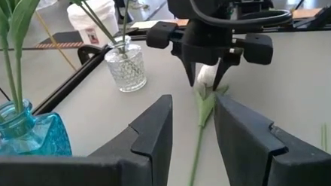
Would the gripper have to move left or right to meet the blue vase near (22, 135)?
left
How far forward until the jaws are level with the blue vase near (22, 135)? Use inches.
4.9
